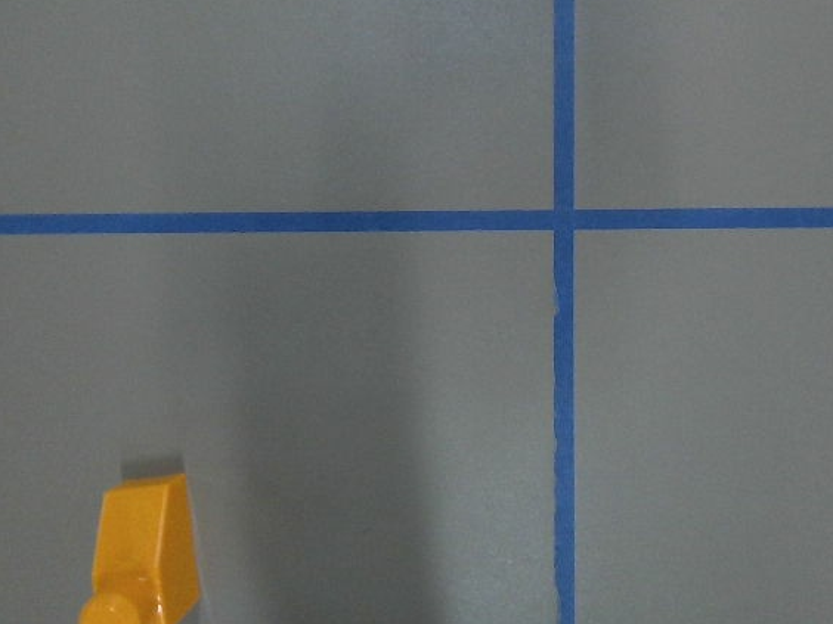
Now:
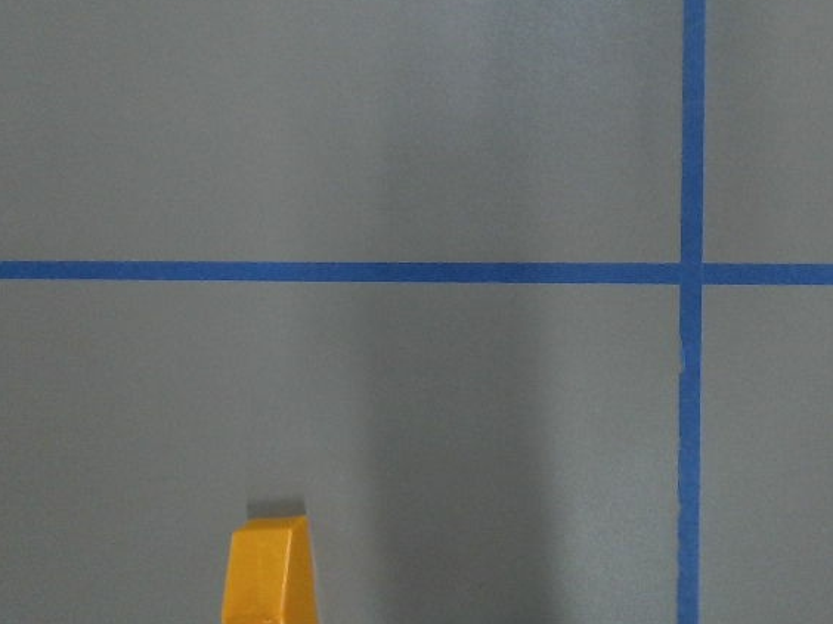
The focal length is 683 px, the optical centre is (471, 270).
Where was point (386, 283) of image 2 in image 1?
[265, 234]
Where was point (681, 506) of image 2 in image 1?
[557, 444]
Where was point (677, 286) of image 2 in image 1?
[550, 232]
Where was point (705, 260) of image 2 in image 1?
[577, 206]
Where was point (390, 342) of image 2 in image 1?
[270, 294]
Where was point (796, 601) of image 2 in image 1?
[664, 528]
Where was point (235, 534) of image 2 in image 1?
[108, 493]
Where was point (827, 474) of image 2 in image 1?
[690, 406]
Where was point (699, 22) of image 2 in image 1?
out of view
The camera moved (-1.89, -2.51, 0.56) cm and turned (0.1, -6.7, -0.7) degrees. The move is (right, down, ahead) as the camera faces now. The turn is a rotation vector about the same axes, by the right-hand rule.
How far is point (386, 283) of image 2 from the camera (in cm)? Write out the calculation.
In image 1: (265, 234)
Lens distortion: small
Corrected for the turn = (265, 234) rotated by (-0.1, 6.7, 0.7) degrees = (350, 234)
Parallax in y = 234 - 283 = -49 px
Pixels from centre = 234 - 270 = -36 px
Depth = (focal length * move down - pixels from centre * move ahead) / parallax = (683 * (-2.51) - (-36) * 0.56) / (-49) = (-1714.33 - (-20.16)) / (-49) = -1694.17 / (-49) = 34.6 cm
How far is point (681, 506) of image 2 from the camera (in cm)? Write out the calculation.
In image 1: (557, 444)
Lens distortion: small
Corrected for the turn = (557, 444) rotated by (-0.1, 6.7, 0.7) degrees = (638, 451)
Parallax in y = 451 - 506 = -55 px
Pixels from centre = 451 - 270 = 181 px
Depth = (focal length * move down - pixels from centre * move ahead) / parallax = (683 * (-2.51) - 181 * 0.56) / (-55) = (-1714.33 - 101.36) / (-55) = -1815.69 / (-55) = 33.0 cm
